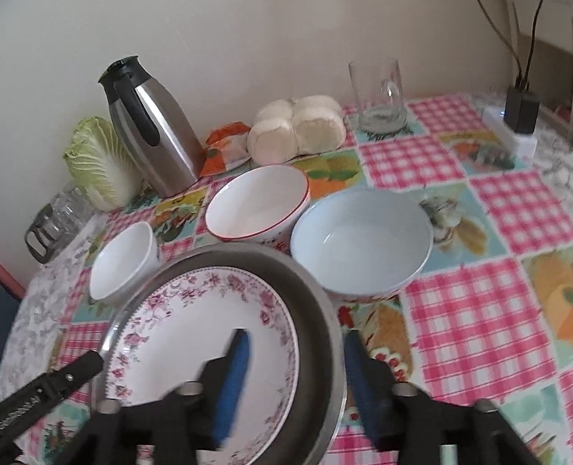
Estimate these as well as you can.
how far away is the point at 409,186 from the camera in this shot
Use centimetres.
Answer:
31.2 centimetres.
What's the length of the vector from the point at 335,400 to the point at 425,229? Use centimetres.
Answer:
14.6 centimetres.
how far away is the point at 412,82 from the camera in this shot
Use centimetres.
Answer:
50.1 centimetres.
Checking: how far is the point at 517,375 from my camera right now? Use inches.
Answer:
5.4 inches.
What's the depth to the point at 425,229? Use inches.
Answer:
8.0 inches.
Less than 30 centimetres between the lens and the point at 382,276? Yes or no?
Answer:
Yes.
